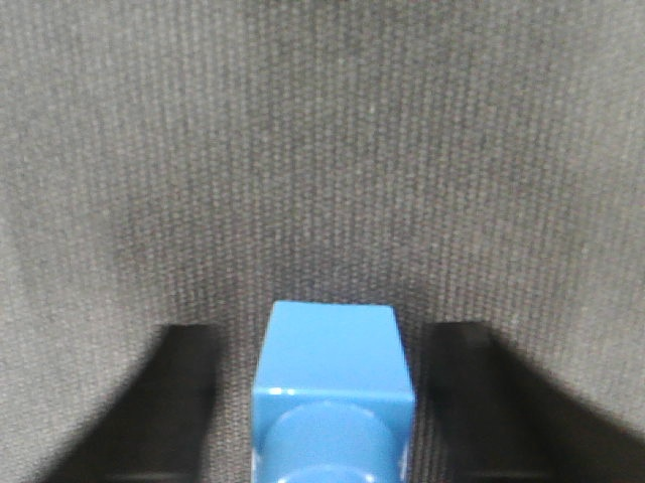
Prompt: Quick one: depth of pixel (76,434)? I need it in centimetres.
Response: 14

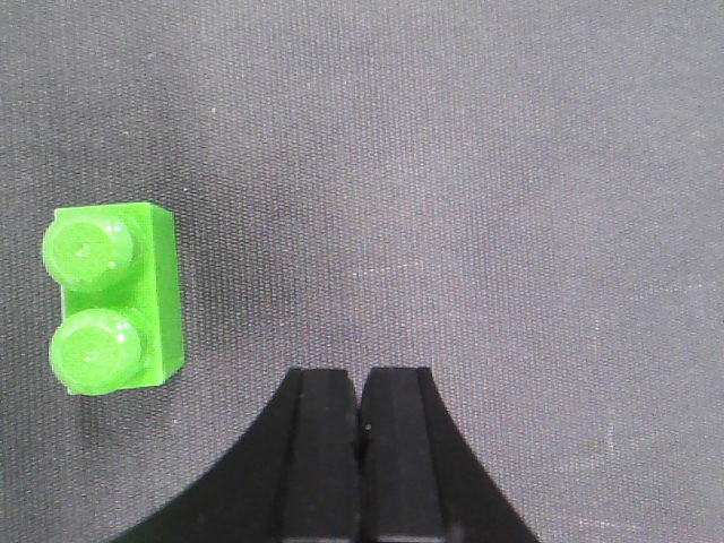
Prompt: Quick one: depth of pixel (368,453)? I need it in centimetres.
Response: 8

